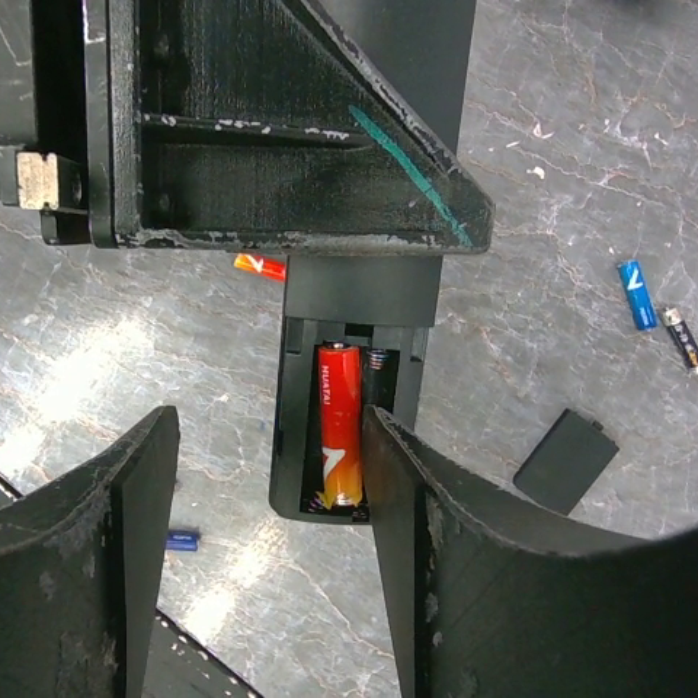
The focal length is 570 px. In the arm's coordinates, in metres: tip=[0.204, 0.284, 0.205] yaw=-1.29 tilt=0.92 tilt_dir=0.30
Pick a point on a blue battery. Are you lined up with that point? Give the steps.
Blue battery: pixel (631, 275)
Where the gripper would land if lowered straight down: (266, 419)
Gap right in the image ~ 0.210 m
Gap up in the image ~ 0.068 m
Image right, in the arm's axes = (cos(yaw), sin(yaw)) = (cos(-1.29), sin(-1.29)) = (0.277, -0.961)
Image up, in the arm's axes = (-sin(yaw), cos(yaw)) = (0.961, 0.277)
Move = gap right * image right + gap up * image up = 0.210 * (0.277, -0.961) + 0.068 * (0.961, 0.277) = (0.124, -0.183) m
Target = tip + move = (0.204, 0.284) + (0.124, -0.183) = (0.328, 0.101) m
Length of the move = sqrt(0.124**2 + (-0.183)**2) = 0.221 m
Lined up (within 0.02 m)? 0.221 >= 0.02, so no
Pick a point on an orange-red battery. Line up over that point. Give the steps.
Orange-red battery: pixel (338, 359)
Where the gripper would land if lowered straight down: (266, 419)
Gap right in the image ~ 0.018 m
Gap up in the image ~ 0.016 m
Image right, in the arm's axes = (cos(yaw), sin(yaw)) = (cos(-1.29), sin(-1.29)) = (0.277, -0.961)
Image up, in the arm's axes = (-sin(yaw), cos(yaw)) = (0.961, 0.277)
Move = gap right * image right + gap up * image up = 0.018 * (0.277, -0.961) + 0.016 * (0.961, 0.277) = (0.020, -0.013) m
Target = tip + move = (0.204, 0.284) + (0.020, -0.013) = (0.224, 0.271) m
Length of the move = sqrt(0.020**2 + (-0.013)**2) = 0.024 m
Already lined up (within 0.02 m)? 0.024 >= 0.02, so no
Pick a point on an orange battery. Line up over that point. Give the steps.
Orange battery: pixel (266, 268)
Where the gripper would land if lowered straight down: (266, 419)
Gap right in the image ~ -0.005 m
Gap up in the image ~ 0.073 m
Image right, in the arm's axes = (cos(yaw), sin(yaw)) = (cos(-1.29), sin(-1.29)) = (0.277, -0.961)
Image up, in the arm's axes = (-sin(yaw), cos(yaw)) = (0.961, 0.277)
Move = gap right * image right + gap up * image up = -0.005 * (0.277, -0.961) + 0.073 * (0.961, 0.277) = (0.069, 0.025) m
Target = tip + move = (0.204, 0.284) + (0.069, 0.025) = (0.273, 0.309) m
Length of the move = sqrt(0.069**2 + 0.025**2) = 0.073 m
Already lined up (within 0.02 m)? 0.073 >= 0.02, so no
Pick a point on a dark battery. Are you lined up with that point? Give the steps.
Dark battery: pixel (682, 338)
Where the gripper would land if lowered straight down: (266, 419)
Gap right in the image ~ 0.240 m
Gap up in the image ~ 0.032 m
Image right, in the arm's axes = (cos(yaw), sin(yaw)) = (cos(-1.29), sin(-1.29)) = (0.277, -0.961)
Image up, in the arm's axes = (-sin(yaw), cos(yaw)) = (0.961, 0.277)
Move = gap right * image right + gap up * image up = 0.240 * (0.277, -0.961) + 0.032 * (0.961, 0.277) = (0.097, -0.222) m
Target = tip + move = (0.204, 0.284) + (0.097, -0.222) = (0.301, 0.062) m
Length of the move = sqrt(0.097**2 + (-0.222)**2) = 0.242 m
Lined up (within 0.02 m)? 0.242 >= 0.02, so no
